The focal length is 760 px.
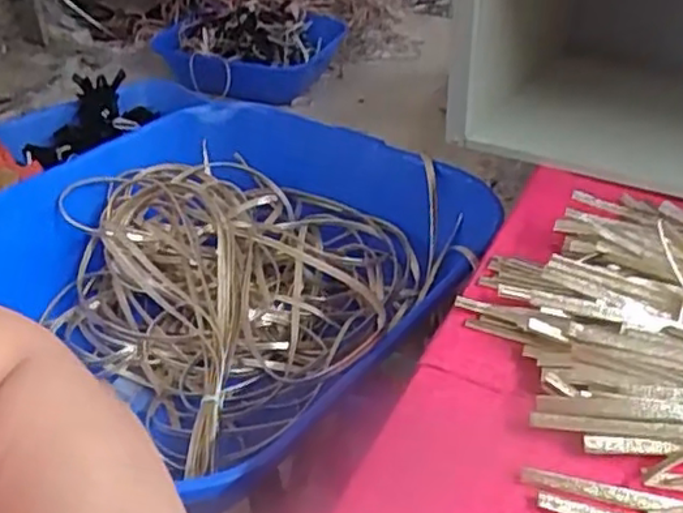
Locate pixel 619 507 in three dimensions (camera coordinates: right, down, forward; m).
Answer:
(0.142, 0.128, 0.389)

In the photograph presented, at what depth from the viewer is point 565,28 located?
0.794 meters

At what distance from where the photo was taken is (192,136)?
1.155 metres

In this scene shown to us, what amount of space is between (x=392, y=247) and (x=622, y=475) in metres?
0.629

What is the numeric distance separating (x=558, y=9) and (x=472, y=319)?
1.331ft

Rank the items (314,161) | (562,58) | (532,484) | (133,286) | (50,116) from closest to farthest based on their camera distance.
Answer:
(532,484), (562,58), (133,286), (314,161), (50,116)

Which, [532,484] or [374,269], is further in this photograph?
[374,269]

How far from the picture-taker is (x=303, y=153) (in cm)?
111.1

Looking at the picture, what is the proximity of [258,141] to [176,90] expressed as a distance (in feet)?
5.276

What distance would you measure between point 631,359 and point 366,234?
2.023 feet

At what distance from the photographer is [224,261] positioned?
0.938 m

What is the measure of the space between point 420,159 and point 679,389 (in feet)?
2.066

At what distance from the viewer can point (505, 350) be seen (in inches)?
19.08

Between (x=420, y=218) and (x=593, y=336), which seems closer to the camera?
(x=593, y=336)

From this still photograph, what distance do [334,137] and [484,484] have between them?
74.3 cm

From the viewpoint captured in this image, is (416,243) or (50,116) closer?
(416,243)

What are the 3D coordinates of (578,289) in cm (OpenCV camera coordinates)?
(15.1, 2.1, 48.6)

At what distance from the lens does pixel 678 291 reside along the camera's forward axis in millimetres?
485

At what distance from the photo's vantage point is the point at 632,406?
41.6 cm

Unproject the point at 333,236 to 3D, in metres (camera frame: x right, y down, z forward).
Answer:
(-0.012, -0.027, 1.043)

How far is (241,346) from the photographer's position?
0.907m

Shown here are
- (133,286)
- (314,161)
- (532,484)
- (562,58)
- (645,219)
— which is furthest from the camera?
(314,161)

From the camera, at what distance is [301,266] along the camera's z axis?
98.6 cm
